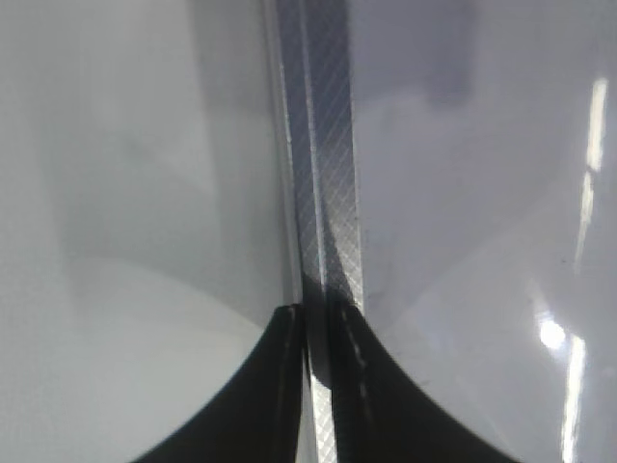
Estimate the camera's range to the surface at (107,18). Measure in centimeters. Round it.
Roughly 11cm.
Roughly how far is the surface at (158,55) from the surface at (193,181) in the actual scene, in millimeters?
Roughly 33mm.
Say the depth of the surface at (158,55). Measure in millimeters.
Roughly 119mm.
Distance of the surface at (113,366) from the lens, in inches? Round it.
Roughly 6in.
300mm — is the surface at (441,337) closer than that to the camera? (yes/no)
Yes.
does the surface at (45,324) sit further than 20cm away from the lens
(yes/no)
No.
